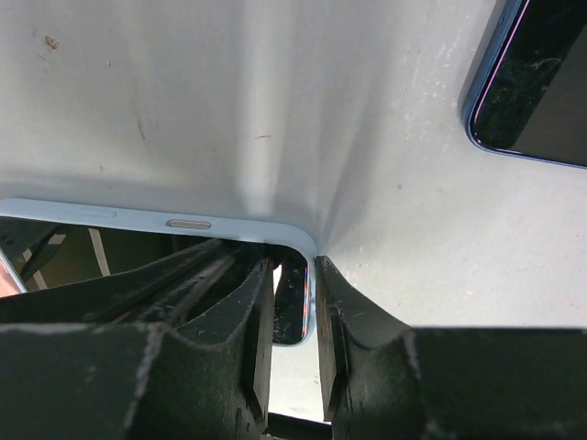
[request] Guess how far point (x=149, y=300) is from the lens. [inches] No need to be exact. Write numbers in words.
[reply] Four inches
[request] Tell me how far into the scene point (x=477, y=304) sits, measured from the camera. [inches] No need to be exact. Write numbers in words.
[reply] Six inches
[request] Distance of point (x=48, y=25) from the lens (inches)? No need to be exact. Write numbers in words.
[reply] Four inches
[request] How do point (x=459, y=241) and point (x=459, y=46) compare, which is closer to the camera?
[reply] Point (x=459, y=46)
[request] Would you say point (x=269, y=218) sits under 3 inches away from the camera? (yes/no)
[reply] No
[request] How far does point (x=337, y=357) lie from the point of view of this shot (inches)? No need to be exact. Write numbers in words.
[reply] Three inches
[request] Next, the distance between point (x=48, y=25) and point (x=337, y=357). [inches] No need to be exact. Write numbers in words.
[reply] Five inches
